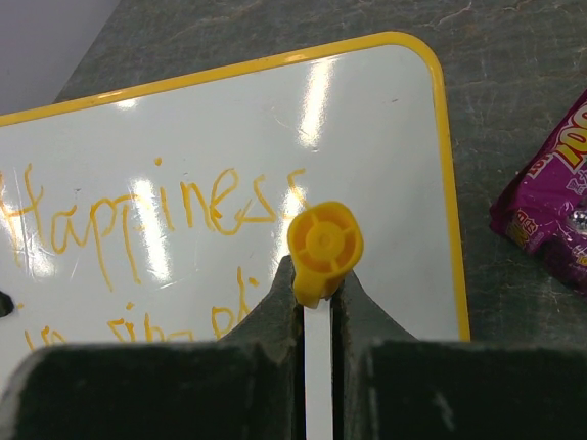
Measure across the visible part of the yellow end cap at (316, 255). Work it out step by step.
Physical size ≈ 1.4 cm
Endpoints: (291, 258), (362, 250)
Apparent size = √((362 − 291)² + (258 − 250)²) = 71 px
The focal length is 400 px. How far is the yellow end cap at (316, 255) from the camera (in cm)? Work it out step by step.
Distance from the camera = focal length × physical size / apparent size = 400 × 1.4 / 71 = 7.9 cm
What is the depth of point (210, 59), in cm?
53.5
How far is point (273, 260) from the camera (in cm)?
22.5
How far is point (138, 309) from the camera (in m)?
0.250
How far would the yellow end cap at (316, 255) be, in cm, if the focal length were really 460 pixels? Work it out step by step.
Distance from the camera = focal length × physical size / apparent size = 460 × 1.4 / 71 = 9.1 cm
